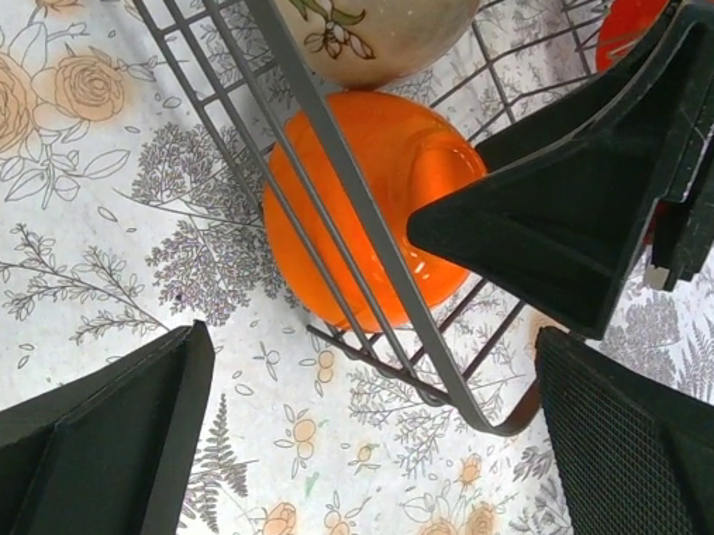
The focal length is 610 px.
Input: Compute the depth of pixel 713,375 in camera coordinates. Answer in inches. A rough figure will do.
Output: around 25 in
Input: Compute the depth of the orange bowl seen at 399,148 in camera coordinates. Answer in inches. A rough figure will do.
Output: around 10 in
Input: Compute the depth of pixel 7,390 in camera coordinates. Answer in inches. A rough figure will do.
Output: around 9 in
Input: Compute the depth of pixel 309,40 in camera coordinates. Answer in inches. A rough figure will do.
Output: around 10 in
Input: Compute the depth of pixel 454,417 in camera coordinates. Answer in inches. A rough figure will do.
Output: around 15 in
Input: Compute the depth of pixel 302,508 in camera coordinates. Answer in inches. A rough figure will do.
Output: around 12 in
